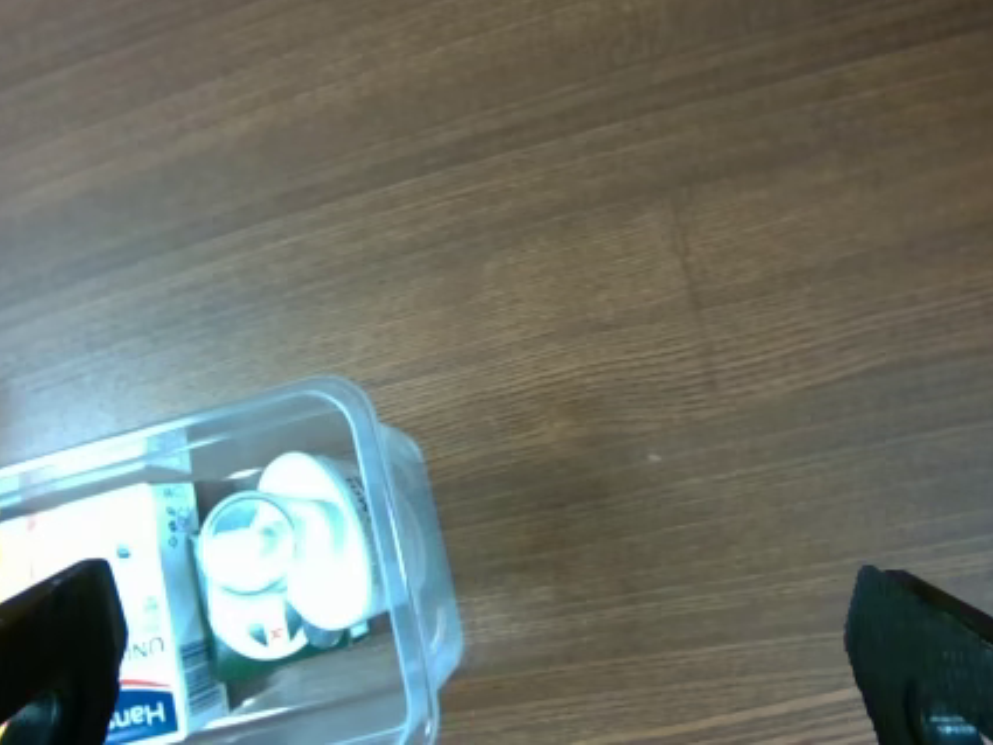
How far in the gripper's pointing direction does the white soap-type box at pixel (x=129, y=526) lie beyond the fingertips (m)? 0.185 m
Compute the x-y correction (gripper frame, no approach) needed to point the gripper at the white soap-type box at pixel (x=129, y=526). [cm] 16.2 cm left, 14.3 cm down
